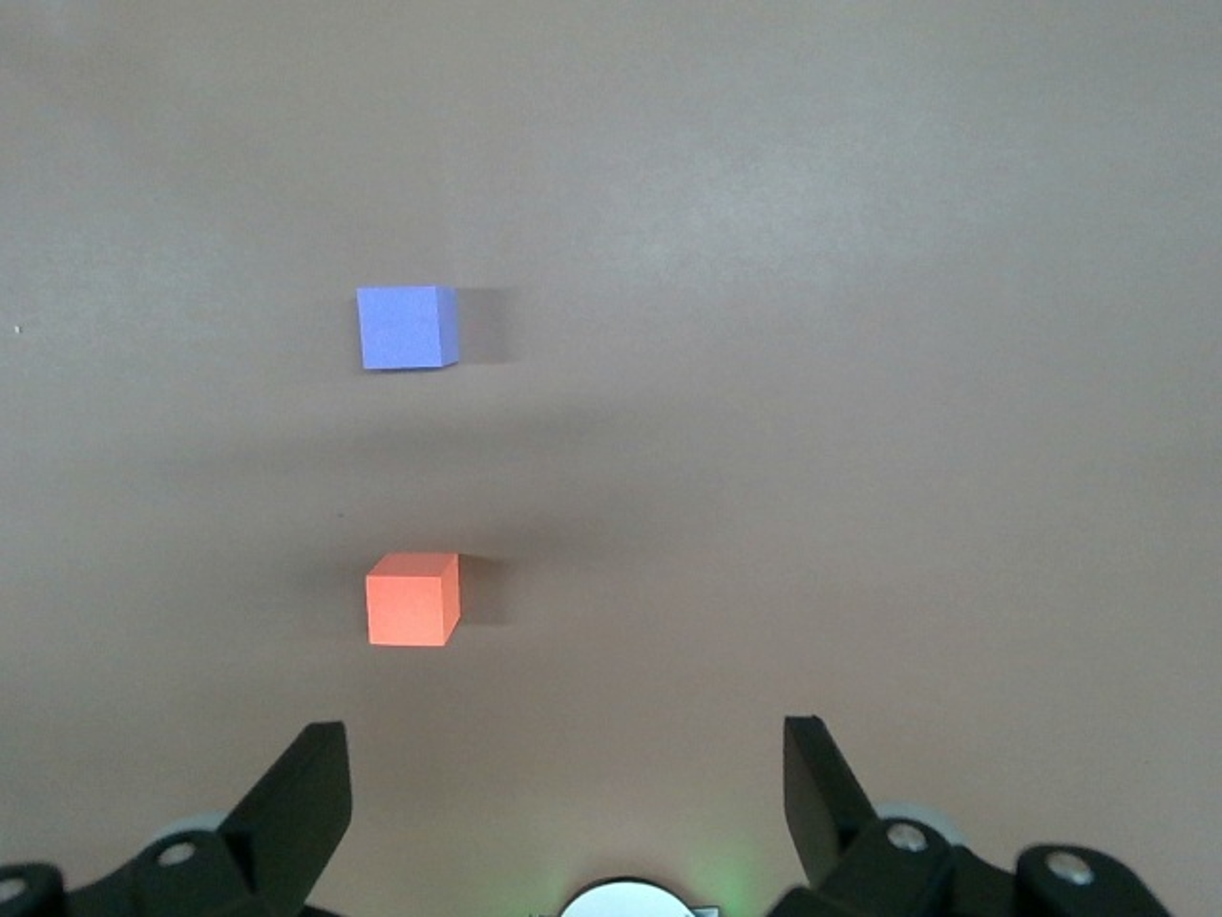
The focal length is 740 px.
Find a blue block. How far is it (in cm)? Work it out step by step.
Position in the image: (409, 323)
Endpoints: (407, 287), (407, 367)
Size in pixels = 367 - 287 = 80 px
Real size: about 5.9 cm
Distance = focal length * real size / size in pixels = 740 * 5.9 / 80 = 54.6 cm
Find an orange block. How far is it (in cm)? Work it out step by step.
Position in the image: (409, 587)
Endpoints: (367, 598), (459, 598)
Size in pixels = 459 - 367 = 92 px
Real size: about 7.4 cm
Distance = focal length * real size / size in pixels = 740 * 7.4 / 92 = 59.5 cm
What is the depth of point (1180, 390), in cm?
60.3
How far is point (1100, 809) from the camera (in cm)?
69.2
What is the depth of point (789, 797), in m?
0.146
